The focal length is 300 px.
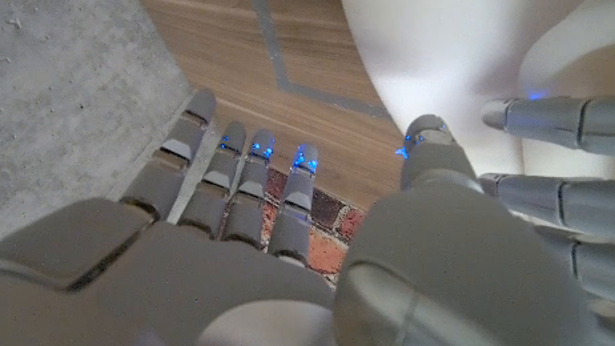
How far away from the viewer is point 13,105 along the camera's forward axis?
11.98 inches

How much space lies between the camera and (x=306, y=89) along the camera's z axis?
1.168ft

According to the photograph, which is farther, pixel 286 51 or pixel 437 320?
pixel 286 51

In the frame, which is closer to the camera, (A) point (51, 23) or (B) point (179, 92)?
(A) point (51, 23)

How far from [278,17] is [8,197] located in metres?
0.390

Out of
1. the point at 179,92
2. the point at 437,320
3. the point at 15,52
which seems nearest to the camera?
the point at 437,320

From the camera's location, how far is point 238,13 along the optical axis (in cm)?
31.1

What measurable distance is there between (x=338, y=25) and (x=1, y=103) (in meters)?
0.379

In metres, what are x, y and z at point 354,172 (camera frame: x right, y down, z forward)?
(0.067, -0.001, 0.455)

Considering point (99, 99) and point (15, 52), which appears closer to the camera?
point (15, 52)

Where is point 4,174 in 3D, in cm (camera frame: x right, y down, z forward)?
(-37.3, 0.2, 31.7)

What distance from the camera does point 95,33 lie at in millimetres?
354

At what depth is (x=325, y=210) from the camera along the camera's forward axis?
556 mm

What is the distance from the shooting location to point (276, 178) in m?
0.607

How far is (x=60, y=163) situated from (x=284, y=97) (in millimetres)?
320

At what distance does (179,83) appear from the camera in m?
0.494

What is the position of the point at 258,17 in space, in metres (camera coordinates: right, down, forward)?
(-0.052, -0.149, 0.303)

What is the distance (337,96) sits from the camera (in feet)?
1.105

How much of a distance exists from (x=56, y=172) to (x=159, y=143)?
0.161 metres

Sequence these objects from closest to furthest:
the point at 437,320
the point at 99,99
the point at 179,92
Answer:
1. the point at 437,320
2. the point at 99,99
3. the point at 179,92

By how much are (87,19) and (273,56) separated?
246mm

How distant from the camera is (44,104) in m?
0.330

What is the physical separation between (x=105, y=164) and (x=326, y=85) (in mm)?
356
